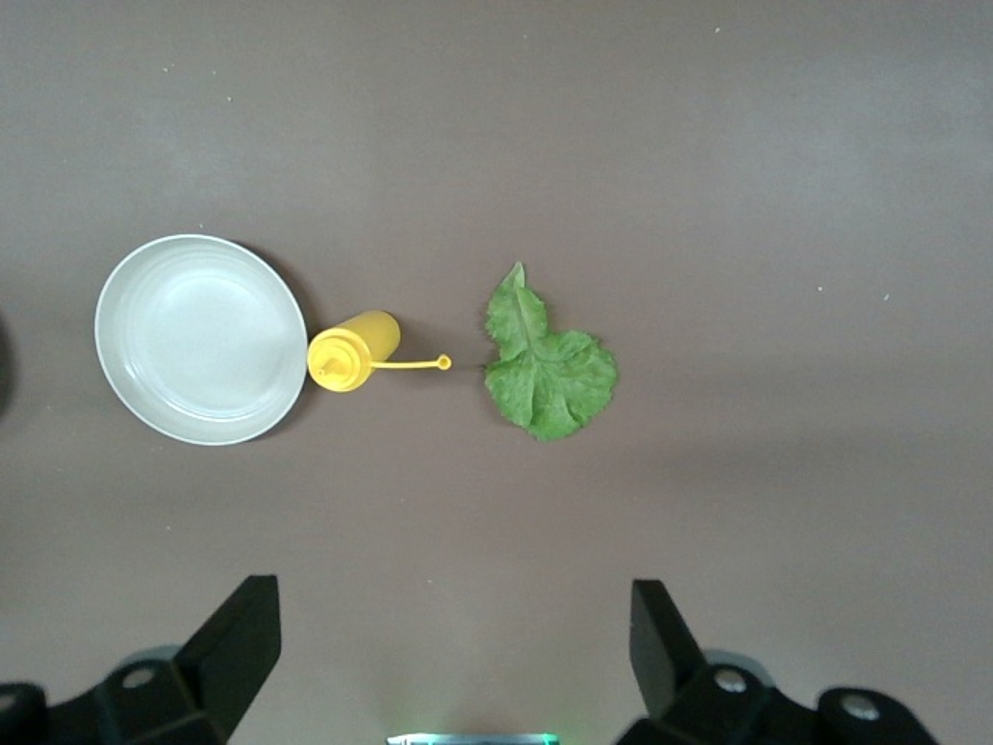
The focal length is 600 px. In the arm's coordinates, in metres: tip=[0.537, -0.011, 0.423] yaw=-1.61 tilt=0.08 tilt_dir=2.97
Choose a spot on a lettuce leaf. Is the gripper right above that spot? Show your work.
Lettuce leaf: pixel (550, 381)
Spot straight below the gripper: (489, 351)
Gap right in the image ≈ 0.057 m
Gap up in the image ≈ -0.027 m
Image right, in the arm's axes = (cos(yaw), sin(yaw)) = (cos(-1.61), sin(-1.61)) = (-0.039, -0.999)
Image up, in the arm's axes = (-sin(yaw), cos(yaw)) = (0.999, -0.039)
Move = gap right · image right + gap up · image up = 0.057 · (-0.039, -0.999) + (-0.027) · (0.999, -0.039) = (-0.029, -0.056) m
Goal = tip + move = (0.537, -0.011) + (-0.029, -0.056) = (0.508, -0.067) m
Length of the move = √((-0.029)² + (-0.056)²) = 0.063 m
Lined up (within 0.02 m)? 0.063 ≥ 0.02, so no
